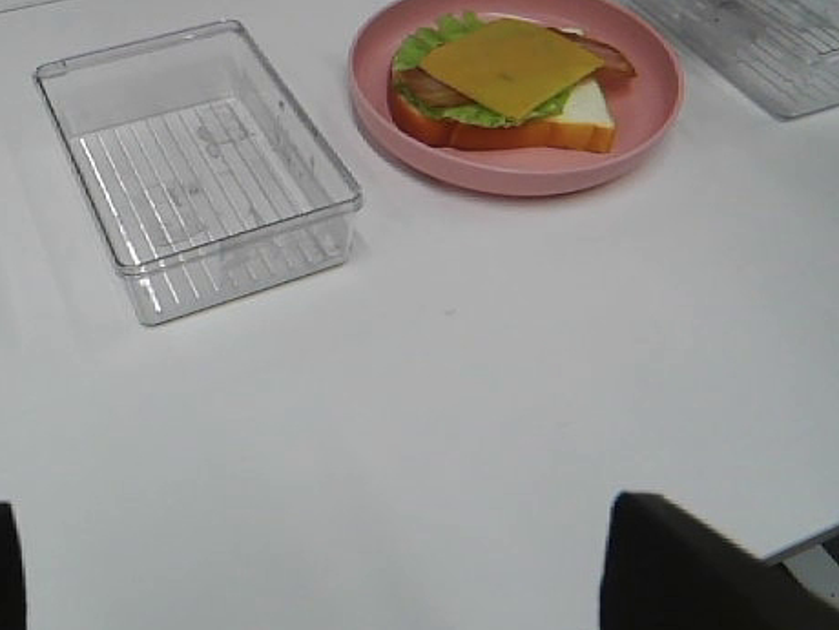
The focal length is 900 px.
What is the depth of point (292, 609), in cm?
37.1
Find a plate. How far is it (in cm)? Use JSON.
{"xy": [644, 103], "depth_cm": 57.2}
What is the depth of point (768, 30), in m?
0.570
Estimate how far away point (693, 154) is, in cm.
56.4
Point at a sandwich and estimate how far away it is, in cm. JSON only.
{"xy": [506, 81], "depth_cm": 55.7}
